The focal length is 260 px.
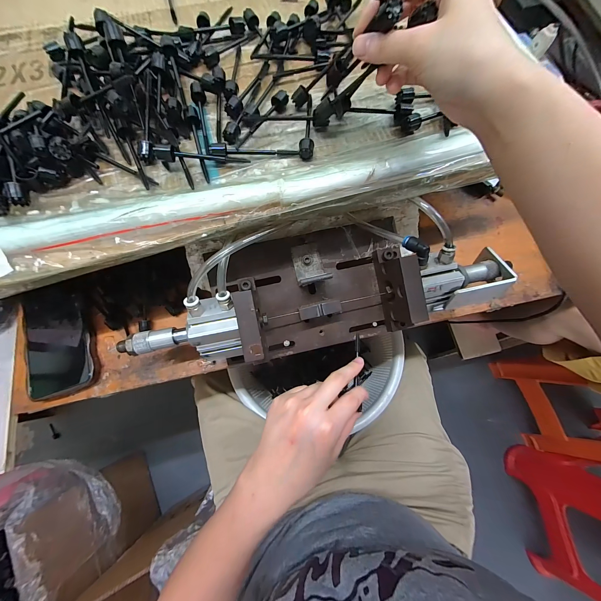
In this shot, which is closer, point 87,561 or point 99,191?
point 99,191

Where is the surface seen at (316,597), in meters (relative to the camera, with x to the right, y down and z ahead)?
(0.013, 0.251, 0.215)

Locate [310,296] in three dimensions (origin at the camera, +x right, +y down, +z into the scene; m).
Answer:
(0.013, -0.005, 0.328)

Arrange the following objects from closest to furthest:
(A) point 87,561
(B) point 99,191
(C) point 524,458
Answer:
(B) point 99,191 < (A) point 87,561 < (C) point 524,458

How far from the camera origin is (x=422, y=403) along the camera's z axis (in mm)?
490

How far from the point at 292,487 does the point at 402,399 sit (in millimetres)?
361

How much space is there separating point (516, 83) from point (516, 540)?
1.414 m

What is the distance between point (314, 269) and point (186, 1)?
0.393 m

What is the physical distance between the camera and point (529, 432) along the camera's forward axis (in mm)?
944

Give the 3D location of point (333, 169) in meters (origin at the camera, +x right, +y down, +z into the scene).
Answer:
(0.031, -0.124, 0.241)

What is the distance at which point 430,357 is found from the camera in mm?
1081

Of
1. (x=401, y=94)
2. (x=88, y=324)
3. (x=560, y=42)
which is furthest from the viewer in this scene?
(x=560, y=42)

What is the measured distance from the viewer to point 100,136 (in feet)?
0.846

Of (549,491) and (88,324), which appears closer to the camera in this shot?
(88,324)

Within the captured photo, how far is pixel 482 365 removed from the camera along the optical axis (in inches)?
40.28

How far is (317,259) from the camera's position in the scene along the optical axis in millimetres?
321

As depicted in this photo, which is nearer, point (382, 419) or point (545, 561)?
point (382, 419)

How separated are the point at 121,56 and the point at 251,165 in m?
0.153

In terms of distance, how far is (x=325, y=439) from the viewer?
0.690 ft

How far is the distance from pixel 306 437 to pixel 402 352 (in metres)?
0.371

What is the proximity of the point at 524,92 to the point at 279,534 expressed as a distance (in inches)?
20.80

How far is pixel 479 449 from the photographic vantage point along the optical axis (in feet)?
3.404

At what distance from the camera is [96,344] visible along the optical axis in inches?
13.41
